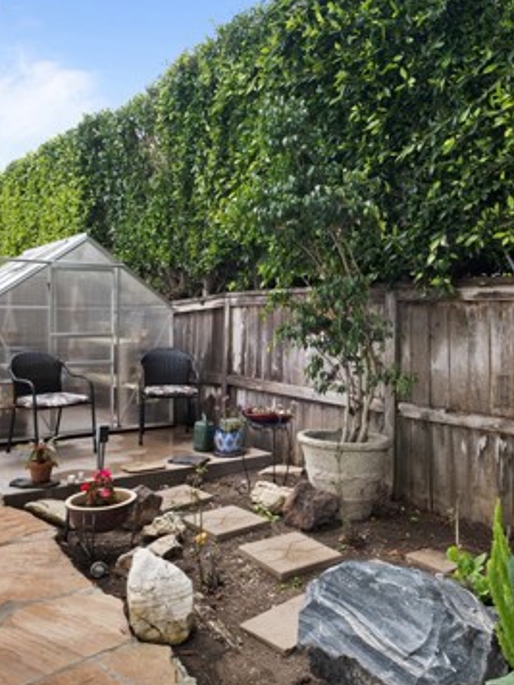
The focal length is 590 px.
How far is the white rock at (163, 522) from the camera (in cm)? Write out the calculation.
Endpoints: (141, 532), (185, 525)
Real size ≈ 27.9 cm
Size in the image = √((185 − 141)² + (532 − 525)²) = 45 px
Depth = focal length × real size / size in the image = 590 × 27.9 / 45 = 365.8 cm
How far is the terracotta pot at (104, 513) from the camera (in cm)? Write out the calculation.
Endpoints: (65, 510), (136, 500)
Real size ≈ 40.2 cm
Size in the image = √((136 − 65)² + (510 − 500)²) = 72 px
Depth = focal length × real size / size in the image = 590 × 40.2 / 72 = 329.4 cm
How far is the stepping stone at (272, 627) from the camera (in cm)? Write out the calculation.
Endpoints: (241, 628), (305, 595)
Real size ≈ 32.5 cm
Size in the image = √((305 − 241)² + (628 − 595)²) = 72 px
Depth = focal length × real size / size in the image = 590 × 32.5 / 72 = 266.3 cm
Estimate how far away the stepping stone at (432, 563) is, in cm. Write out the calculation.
Endpoints: (405, 554), (454, 567)
Real size ≈ 28.7 cm
Size in the image = √((454 − 405)² + (567 − 554)²) = 51 px
Depth = focal length × real size / size in the image = 590 × 28.7 / 51 = 332.0 cm
